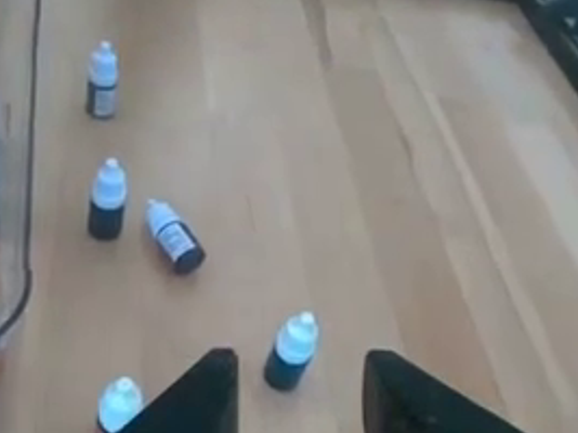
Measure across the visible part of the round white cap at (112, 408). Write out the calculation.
Real span ≈ 2.2 cm
Opposite edges: (98, 421), (137, 387)
Apparent span = √((137 − 98)² + (421 − 387)²) = 52 px
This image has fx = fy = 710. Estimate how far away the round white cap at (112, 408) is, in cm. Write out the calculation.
Depth = focal length × real span / apparent span = 710 × 2.2 / 52 = 30.0 cm
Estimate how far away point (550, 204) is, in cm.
49.9
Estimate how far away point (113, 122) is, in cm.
45.8
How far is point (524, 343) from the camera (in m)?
0.403
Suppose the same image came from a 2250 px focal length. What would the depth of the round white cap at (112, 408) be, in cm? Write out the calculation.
Depth = focal length × real span / apparent span = 2250 × 2.2 / 52 = 95.2 cm
